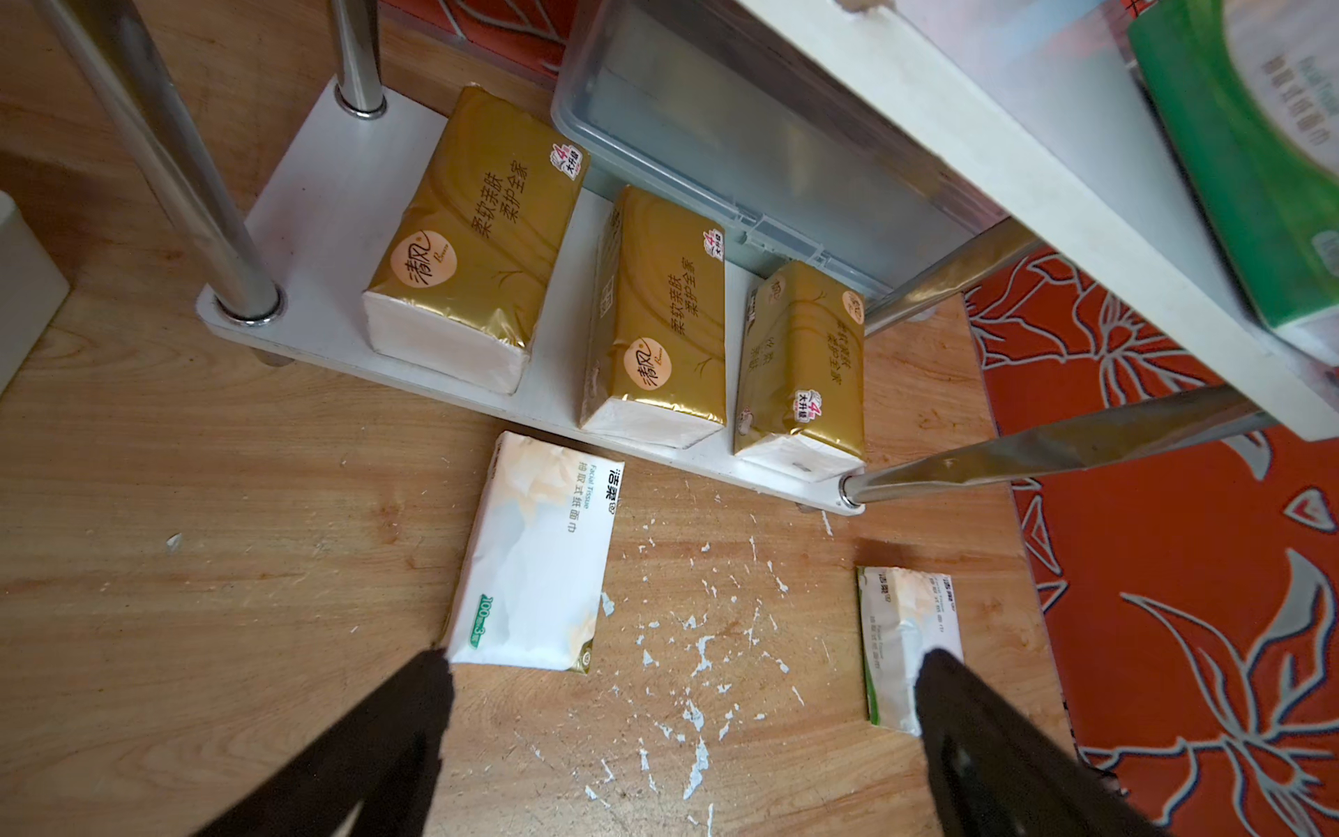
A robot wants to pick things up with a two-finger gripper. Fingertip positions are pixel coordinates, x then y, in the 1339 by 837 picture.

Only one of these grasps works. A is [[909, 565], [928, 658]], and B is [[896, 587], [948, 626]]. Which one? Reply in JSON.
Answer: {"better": "A", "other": "finger_hits_object"}

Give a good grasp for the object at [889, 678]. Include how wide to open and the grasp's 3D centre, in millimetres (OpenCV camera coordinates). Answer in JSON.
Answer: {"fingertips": [[894, 564], [931, 656]], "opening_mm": 90, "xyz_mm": [245, 199, 487]}

